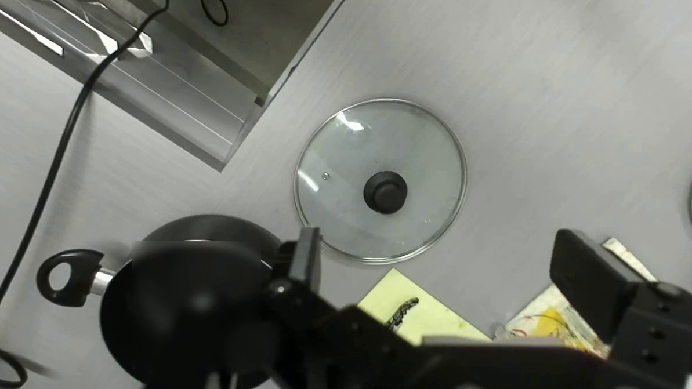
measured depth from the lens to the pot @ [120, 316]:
572 mm.
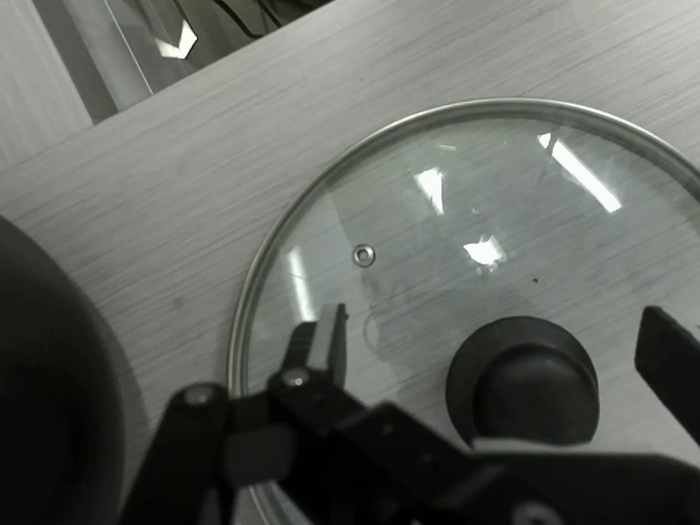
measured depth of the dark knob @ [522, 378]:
187 mm.
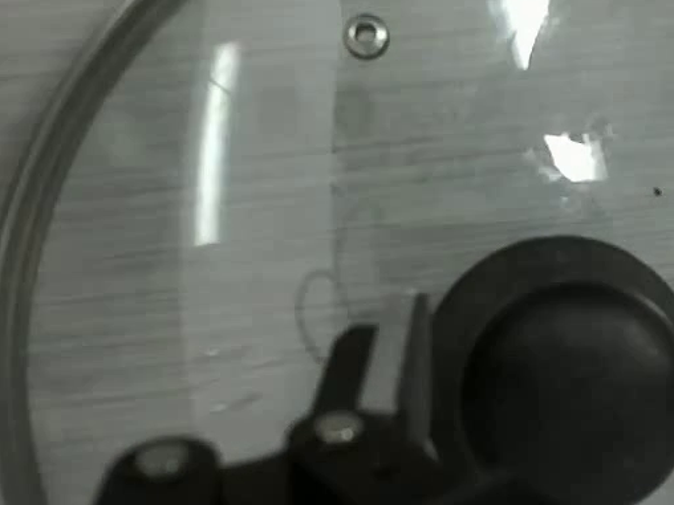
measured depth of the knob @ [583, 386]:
177 mm.
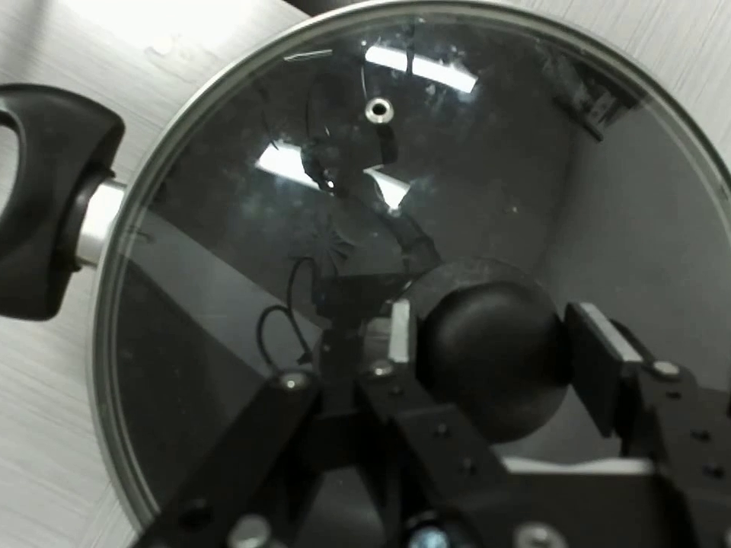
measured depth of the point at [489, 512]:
76 mm.
